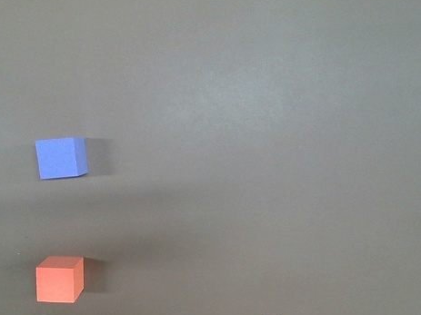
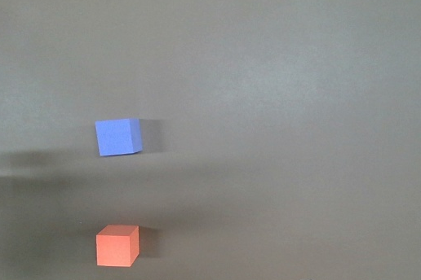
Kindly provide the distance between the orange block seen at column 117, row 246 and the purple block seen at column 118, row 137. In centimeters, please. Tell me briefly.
Somewhere around 19.9 cm.
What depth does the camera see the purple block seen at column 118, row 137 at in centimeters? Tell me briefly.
Maybe 53.6 cm.
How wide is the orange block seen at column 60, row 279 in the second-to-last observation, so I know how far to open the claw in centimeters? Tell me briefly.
My estimate is 7.9 cm.
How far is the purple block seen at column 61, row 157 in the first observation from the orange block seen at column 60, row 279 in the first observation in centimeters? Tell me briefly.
Just about 20.0 cm.
